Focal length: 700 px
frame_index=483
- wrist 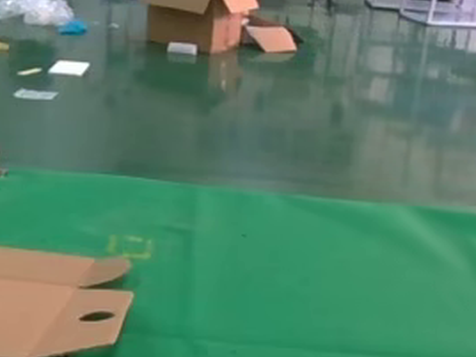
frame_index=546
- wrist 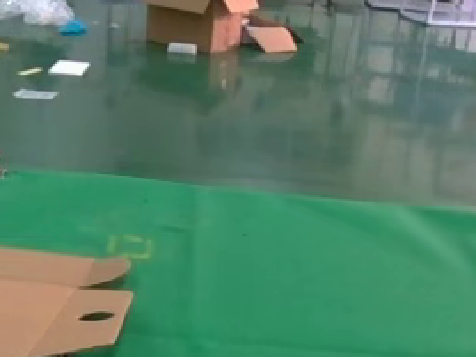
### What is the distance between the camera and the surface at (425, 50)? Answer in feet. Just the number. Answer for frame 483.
14.9

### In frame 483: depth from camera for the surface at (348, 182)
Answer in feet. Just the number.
9.1

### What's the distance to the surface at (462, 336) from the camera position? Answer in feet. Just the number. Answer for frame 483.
1.8

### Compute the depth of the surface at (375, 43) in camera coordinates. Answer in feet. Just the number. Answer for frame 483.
15.2

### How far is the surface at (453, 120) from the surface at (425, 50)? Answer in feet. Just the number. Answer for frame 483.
3.8

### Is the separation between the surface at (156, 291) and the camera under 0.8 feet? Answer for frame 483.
no

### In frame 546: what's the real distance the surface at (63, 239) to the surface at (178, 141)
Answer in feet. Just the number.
7.6

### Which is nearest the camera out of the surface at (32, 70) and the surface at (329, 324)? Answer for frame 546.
surface at (329, 324)

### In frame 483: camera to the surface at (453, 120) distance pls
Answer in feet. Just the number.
11.5

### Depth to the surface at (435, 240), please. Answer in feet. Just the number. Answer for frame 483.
2.3

